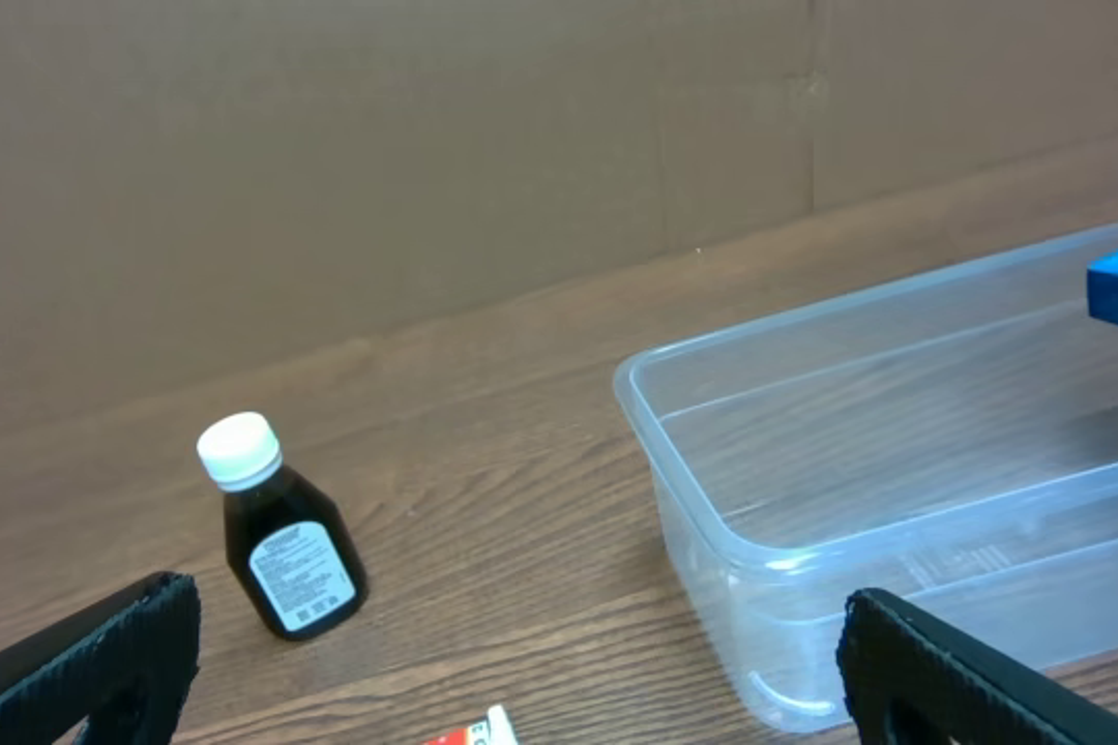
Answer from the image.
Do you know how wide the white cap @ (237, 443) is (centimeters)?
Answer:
Somewhere near 3.0 centimeters.
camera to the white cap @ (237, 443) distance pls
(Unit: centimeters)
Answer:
Around 27.6 centimeters.
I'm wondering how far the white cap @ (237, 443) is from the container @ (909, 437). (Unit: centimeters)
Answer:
The distance is about 32.7 centimeters.
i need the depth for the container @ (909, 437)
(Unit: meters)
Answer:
Around 0.347 meters.
